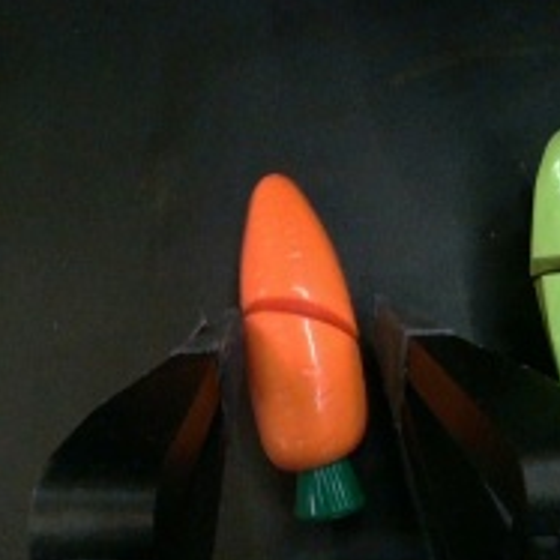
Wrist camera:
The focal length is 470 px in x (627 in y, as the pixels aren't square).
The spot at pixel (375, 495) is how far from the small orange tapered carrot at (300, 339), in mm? about 47 millimetres
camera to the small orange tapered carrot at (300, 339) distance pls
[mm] about 140 millimetres
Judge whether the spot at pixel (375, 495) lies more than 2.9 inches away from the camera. yes
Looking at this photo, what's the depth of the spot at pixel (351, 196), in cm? about 17.7 centimetres
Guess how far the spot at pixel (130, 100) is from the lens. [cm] about 20.7 centimetres
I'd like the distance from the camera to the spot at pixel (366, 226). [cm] about 17.3 centimetres
